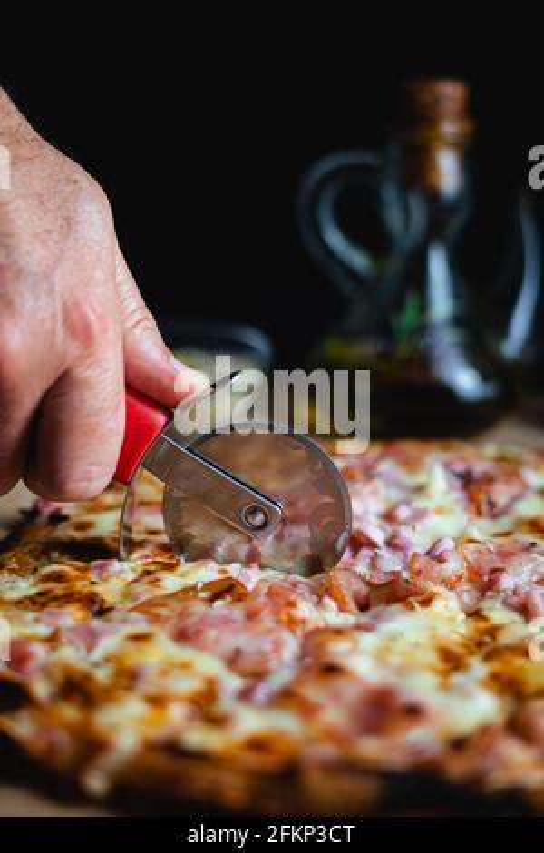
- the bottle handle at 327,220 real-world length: 71 millimetres.
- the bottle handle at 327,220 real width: 44 millimetres.
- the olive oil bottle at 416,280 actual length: 166 millimetres.
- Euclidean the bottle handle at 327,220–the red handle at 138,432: 332 millimetres.
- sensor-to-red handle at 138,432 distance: 638 millimetres.
